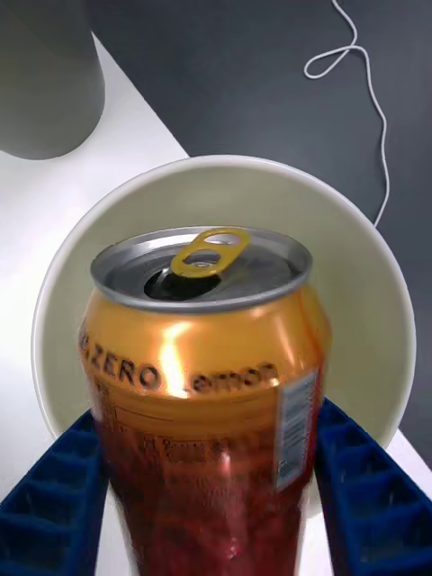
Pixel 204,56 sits 107.7 cm from the camera.
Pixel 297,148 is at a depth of 110.7 cm.
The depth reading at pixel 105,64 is 41.0 cm.
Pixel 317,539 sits 43.0 cm from the camera.
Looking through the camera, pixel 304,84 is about 109.8 cm away.
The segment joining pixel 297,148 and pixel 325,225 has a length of 100.5 cm.
